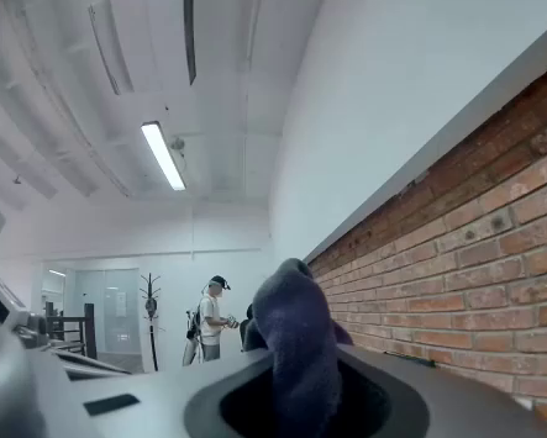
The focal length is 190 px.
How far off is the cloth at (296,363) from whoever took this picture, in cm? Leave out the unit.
7
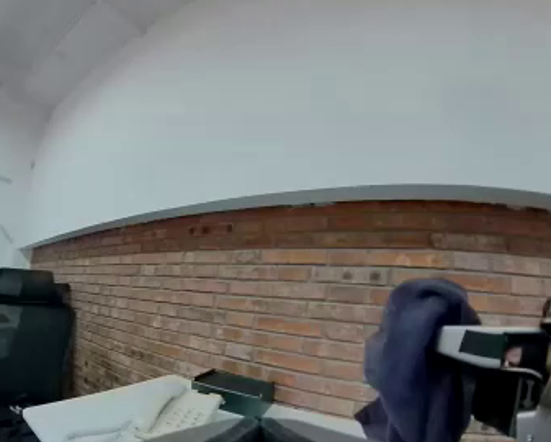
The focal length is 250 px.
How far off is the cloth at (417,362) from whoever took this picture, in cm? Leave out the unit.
17
